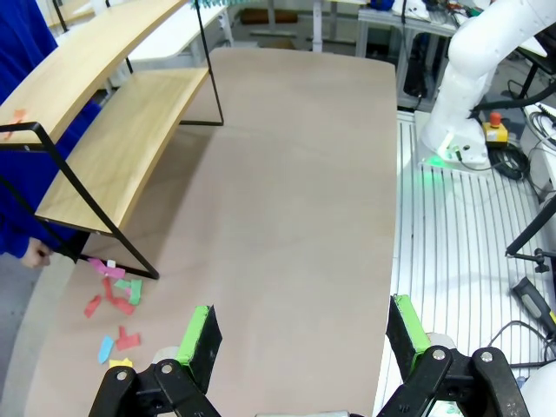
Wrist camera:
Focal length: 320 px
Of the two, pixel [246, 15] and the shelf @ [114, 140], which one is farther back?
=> pixel [246, 15]
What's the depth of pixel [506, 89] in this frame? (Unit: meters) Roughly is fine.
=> It's about 2.37 meters away.
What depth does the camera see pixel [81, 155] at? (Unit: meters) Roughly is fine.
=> I'd estimate 0.49 meters.
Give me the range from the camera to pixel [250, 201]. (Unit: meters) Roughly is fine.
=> Somewhere near 0.61 meters.
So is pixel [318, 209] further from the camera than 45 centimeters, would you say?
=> yes
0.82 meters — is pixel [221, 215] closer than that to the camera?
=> yes
